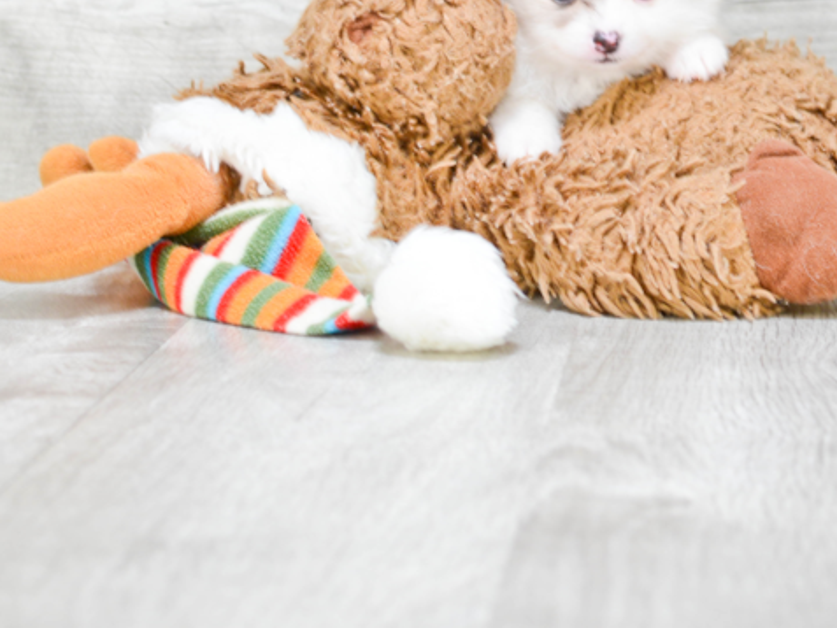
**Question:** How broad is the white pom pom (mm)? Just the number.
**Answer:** 60

